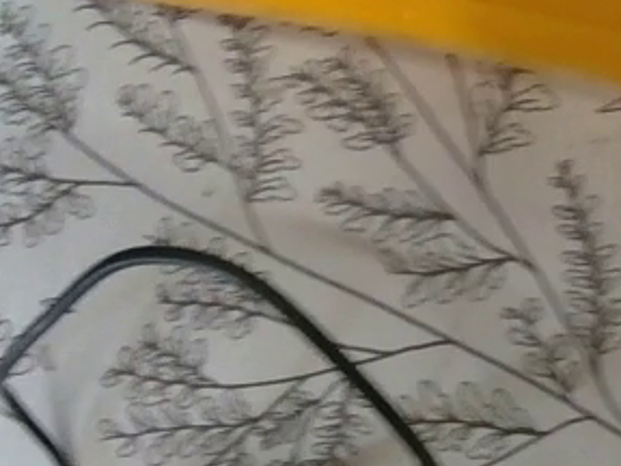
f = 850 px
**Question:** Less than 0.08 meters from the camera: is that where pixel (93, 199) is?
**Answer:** nope

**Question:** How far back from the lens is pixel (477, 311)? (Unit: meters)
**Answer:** 0.110 meters, roughly.

